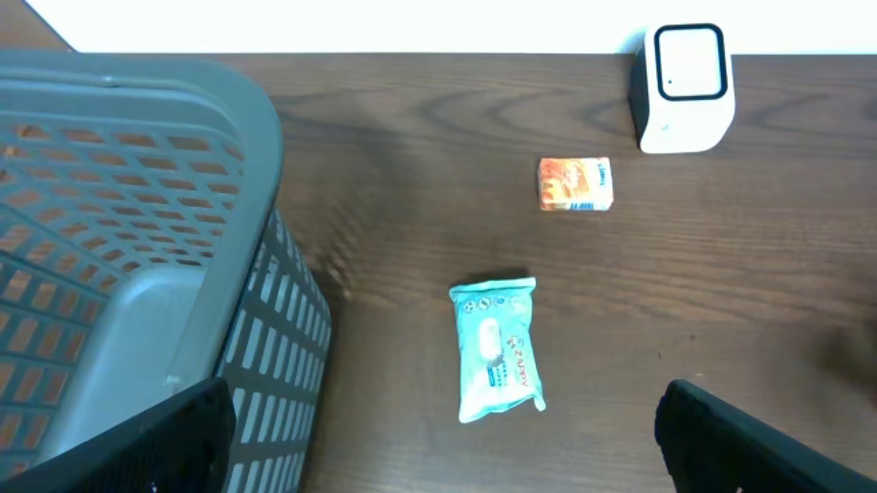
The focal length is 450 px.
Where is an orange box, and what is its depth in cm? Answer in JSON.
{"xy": [573, 177], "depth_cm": 47.7}
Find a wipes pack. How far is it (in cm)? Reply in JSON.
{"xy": [500, 382], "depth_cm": 39.2}
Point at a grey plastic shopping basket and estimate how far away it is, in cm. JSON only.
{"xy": [159, 292], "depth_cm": 46.0}
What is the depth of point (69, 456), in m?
0.062
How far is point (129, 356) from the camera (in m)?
0.437
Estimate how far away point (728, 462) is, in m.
0.075
